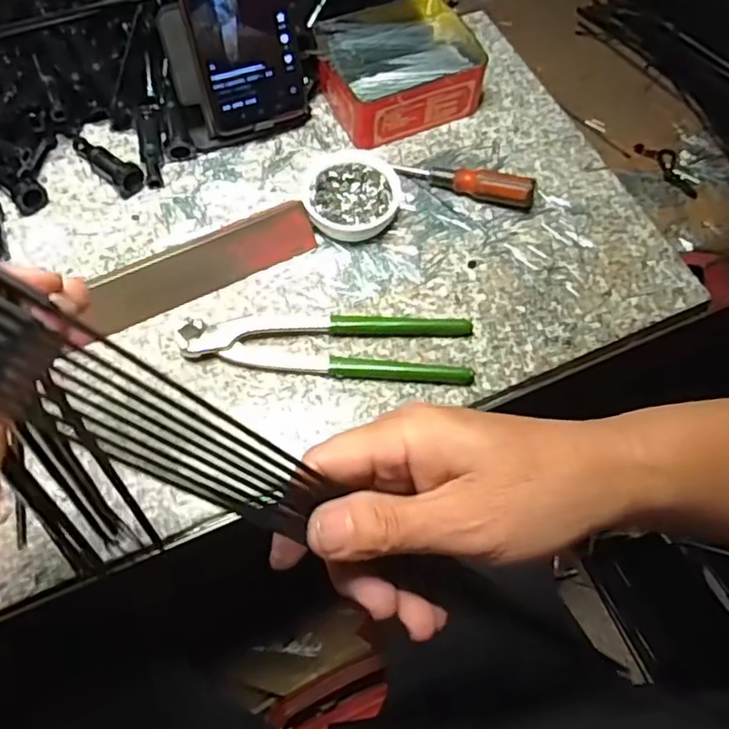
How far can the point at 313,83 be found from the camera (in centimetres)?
54.5

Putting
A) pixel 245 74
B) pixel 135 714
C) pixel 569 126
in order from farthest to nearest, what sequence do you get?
pixel 569 126, pixel 245 74, pixel 135 714

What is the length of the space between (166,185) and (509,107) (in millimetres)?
302

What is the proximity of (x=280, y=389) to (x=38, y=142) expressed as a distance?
28.5 cm

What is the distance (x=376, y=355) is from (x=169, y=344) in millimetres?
146

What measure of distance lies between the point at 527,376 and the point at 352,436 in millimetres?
244

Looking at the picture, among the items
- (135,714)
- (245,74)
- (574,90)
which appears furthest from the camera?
(574,90)

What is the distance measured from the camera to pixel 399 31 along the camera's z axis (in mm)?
553

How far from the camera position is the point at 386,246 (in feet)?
1.615

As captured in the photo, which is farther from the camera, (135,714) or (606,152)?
(606,152)

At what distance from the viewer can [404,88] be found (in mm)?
510

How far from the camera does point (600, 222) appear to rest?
0.510 metres

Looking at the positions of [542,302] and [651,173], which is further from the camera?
[651,173]

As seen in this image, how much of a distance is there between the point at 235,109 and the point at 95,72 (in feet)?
0.365

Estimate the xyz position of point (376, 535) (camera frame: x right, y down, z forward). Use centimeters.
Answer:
(0.4, 5.8, 21.7)

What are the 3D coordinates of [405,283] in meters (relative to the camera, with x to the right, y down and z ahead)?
(0.030, -0.061, 0.477)

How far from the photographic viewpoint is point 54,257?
0.479 metres

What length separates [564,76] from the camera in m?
0.618

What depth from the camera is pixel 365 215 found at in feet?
1.584

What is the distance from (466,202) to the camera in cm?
51.1

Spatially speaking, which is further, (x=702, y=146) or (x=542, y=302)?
(x=702, y=146)

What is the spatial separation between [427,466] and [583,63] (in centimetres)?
54.9

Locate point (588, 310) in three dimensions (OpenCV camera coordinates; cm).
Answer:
(16.5, -4.0, 47.3)
